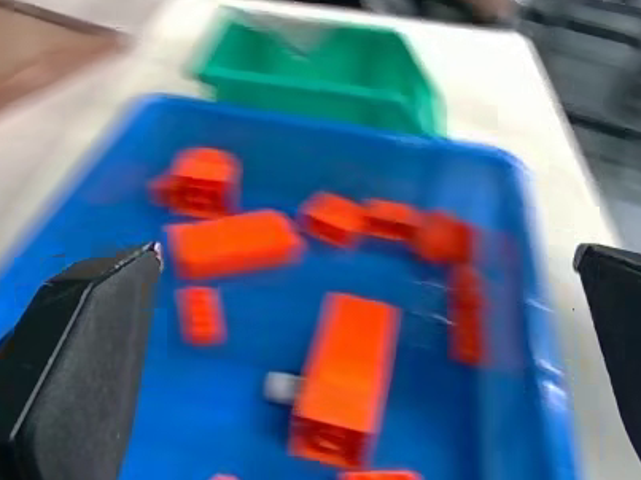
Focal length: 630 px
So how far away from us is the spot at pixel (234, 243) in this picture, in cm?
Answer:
33.2
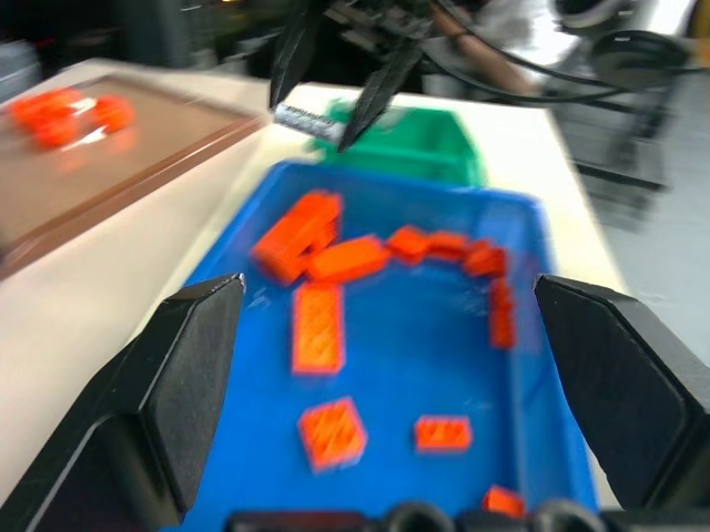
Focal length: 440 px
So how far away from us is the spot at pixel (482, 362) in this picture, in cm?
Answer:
29.5
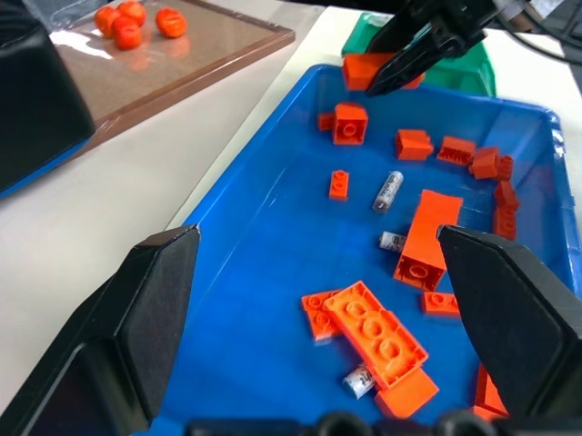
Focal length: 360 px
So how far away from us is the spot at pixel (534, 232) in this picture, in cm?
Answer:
25.2
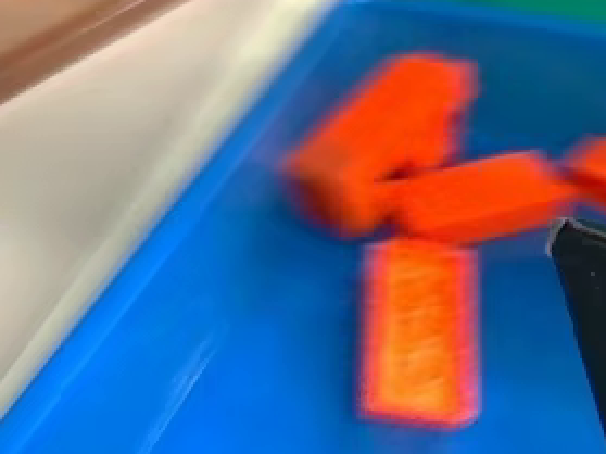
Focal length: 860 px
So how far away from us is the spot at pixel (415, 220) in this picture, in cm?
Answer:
31.6
